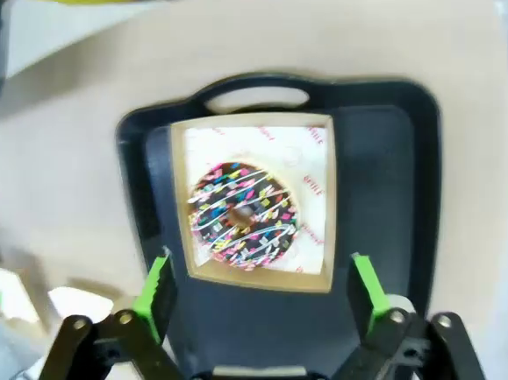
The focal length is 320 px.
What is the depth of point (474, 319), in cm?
25.4
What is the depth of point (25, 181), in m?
0.403
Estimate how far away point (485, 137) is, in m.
0.220
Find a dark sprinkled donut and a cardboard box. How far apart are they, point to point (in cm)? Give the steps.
Dark sprinkled donut: at (243, 211), depth ≈ 24.6 cm
Cardboard box: at (214, 270), depth ≈ 28.9 cm
Difference across the image ≈ 6.9 cm
Depth difference = 28.9 − 24.6 = 4.3 cm
Straight-line distance = √(difference across the image² + depth difference²) = √(6.9² + 4.3²) = 8.1 cm
